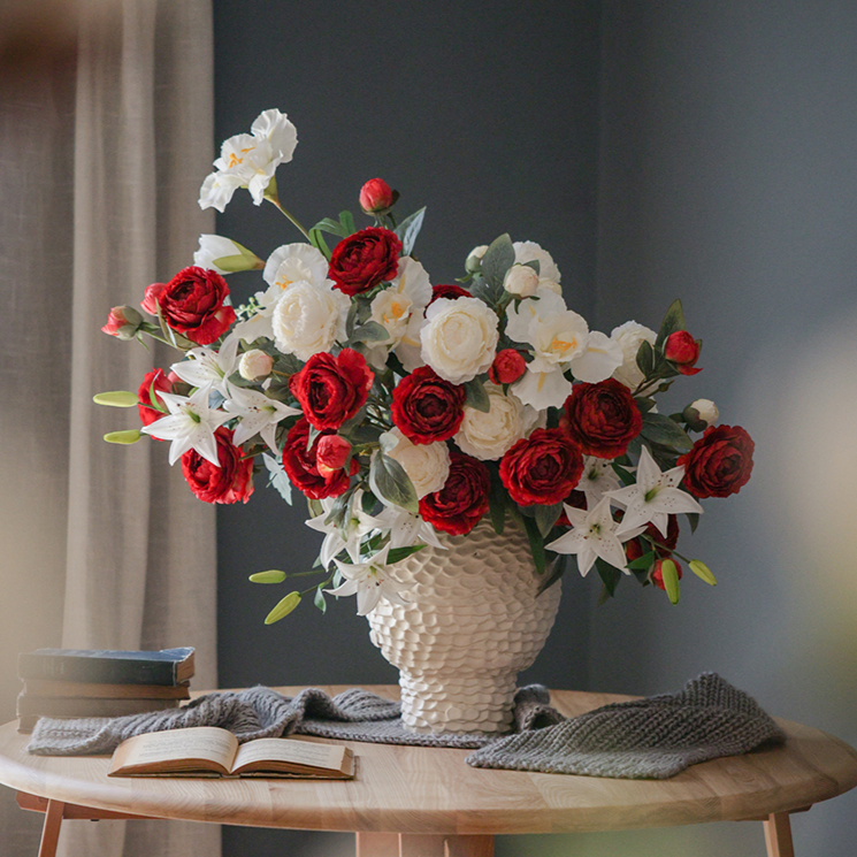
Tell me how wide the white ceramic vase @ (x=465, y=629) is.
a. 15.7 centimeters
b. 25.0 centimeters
b
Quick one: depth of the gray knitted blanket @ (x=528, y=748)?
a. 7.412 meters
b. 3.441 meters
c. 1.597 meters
c
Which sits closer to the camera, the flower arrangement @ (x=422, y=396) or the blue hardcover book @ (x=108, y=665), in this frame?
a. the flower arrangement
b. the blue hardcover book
a
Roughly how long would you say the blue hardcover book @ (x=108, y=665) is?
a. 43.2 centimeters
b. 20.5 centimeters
b
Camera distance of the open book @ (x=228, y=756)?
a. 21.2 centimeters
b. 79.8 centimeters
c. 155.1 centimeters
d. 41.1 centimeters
c
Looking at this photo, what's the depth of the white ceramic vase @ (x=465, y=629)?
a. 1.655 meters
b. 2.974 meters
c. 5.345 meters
a
